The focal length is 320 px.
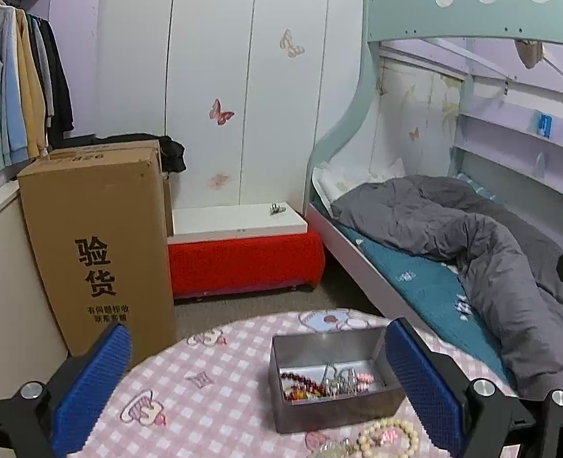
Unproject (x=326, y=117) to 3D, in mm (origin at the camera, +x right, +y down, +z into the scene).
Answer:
(249, -603, 1641)

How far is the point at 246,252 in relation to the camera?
1422 millimetres

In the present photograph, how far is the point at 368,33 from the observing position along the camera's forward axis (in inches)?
57.35

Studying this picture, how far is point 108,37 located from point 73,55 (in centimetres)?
18.6

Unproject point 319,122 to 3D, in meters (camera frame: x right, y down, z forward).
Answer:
(0.209, -0.572, 1.642)

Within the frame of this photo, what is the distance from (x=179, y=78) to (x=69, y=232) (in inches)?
35.91

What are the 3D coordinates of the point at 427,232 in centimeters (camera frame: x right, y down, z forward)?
(60.1, 1.3, 121.4)

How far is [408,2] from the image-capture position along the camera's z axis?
1106mm

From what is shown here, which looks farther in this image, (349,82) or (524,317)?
(349,82)

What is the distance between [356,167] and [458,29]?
1.028 metres

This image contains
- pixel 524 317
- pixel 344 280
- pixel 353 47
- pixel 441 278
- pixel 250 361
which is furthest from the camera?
pixel 344 280

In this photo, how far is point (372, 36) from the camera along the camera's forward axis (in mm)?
1431

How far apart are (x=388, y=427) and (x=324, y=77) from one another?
1616mm

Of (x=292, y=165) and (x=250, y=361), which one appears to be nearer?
(x=250, y=361)

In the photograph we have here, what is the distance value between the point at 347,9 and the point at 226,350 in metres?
1.738

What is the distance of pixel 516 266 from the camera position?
2.666 ft

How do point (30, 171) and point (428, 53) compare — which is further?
point (428, 53)

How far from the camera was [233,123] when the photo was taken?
4.947ft

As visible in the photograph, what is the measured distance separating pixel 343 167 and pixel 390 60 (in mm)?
716

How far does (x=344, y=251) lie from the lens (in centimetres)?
143.1

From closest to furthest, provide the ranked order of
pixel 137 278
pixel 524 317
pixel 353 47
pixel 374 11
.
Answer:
1. pixel 524 317
2. pixel 137 278
3. pixel 374 11
4. pixel 353 47

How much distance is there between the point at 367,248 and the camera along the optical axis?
4.193 feet

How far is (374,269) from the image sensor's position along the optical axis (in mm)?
1193
